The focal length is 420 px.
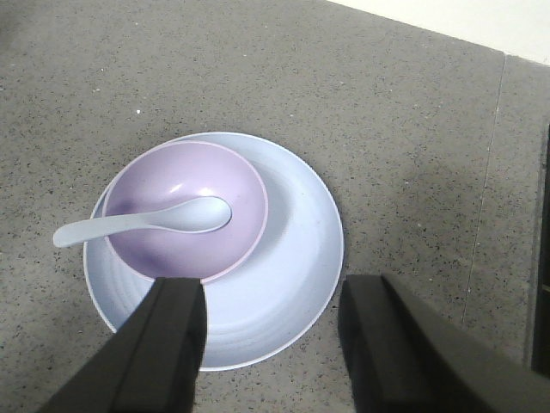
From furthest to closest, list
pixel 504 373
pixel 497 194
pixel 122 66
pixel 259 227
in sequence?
pixel 122 66 → pixel 497 194 → pixel 259 227 → pixel 504 373

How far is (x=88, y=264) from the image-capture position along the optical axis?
1.155ft

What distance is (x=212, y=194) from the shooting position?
1.331ft

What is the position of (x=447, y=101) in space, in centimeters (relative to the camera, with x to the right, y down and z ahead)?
(20.2, -10.6, 50.9)

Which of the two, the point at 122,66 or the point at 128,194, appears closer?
the point at 128,194

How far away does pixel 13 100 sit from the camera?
469mm

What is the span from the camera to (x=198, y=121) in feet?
1.542

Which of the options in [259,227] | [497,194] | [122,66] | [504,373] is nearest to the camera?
[504,373]

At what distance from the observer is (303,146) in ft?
1.510

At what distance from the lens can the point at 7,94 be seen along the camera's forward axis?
473 millimetres

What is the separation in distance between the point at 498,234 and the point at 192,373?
402 mm

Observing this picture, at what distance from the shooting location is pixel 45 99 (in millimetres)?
472

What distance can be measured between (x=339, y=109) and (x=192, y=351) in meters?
0.427

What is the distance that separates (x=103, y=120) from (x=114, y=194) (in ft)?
0.463

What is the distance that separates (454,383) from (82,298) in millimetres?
358

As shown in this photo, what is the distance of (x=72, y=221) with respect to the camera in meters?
0.400

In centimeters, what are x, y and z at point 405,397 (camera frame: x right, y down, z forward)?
(2.3, 3.6, 7.7)

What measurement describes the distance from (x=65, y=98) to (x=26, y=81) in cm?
5.4

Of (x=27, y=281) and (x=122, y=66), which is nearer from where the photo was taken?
(x=27, y=281)

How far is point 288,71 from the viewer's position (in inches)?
20.39

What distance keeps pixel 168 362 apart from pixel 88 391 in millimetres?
14

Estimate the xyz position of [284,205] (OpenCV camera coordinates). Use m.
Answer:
(0.008, 0.013, 0.412)

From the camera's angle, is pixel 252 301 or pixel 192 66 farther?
pixel 192 66
